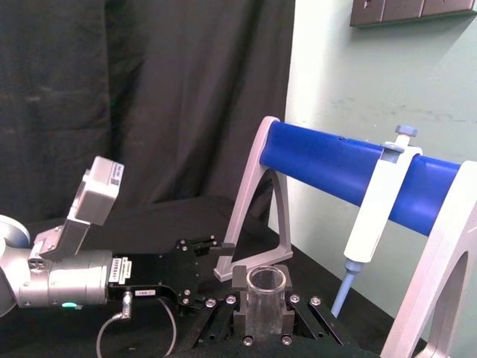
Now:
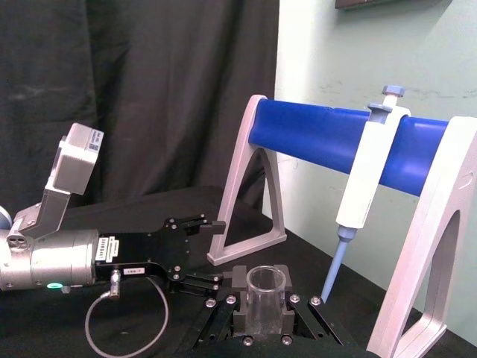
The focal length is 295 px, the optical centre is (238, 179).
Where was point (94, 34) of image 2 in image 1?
[111, 46]
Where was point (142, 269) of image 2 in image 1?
[153, 291]
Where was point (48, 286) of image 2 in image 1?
[62, 305]
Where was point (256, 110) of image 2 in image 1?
[268, 132]
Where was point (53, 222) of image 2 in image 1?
[71, 248]
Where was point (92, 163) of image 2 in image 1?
[113, 198]
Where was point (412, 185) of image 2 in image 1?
[422, 224]
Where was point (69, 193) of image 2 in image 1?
[89, 223]
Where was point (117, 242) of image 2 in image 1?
[130, 263]
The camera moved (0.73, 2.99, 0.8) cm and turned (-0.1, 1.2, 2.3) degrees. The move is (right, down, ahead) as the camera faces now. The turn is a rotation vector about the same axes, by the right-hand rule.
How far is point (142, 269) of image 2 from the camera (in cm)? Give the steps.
In image 1: (153, 291)
Lens distortion: small
Corrected for the turn = (153, 291) rotated by (0.1, -1.2, -2.3) degrees = (151, 295)
Parallax in y = 295 - 269 = 26 px
Pixels from centre = 295 - 179 = 116 px
Depth = (focal length * move down - pixels from centre * move ahead) / parallax = (295 * 2.99 - 116 * 0.8) / 26 = (882.05 - 92.8) / 26 = 789.25 / 26 = 30.4 cm
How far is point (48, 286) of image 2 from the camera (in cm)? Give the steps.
In image 1: (62, 305)
Lens distortion: small
Corrected for the turn = (62, 305) rotated by (0.1, -1.2, -2.3) degrees = (59, 313)
Parallax in y = 313 - 286 = 27 px
Pixels from centre = 313 - 179 = 134 px
Depth = (focal length * move down - pixels from centre * move ahead) / parallax = (295 * 2.99 - 134 * 0.8) / 27 = (882.05 - 107.2) / 27 = 774.85 / 27 = 28.7 cm
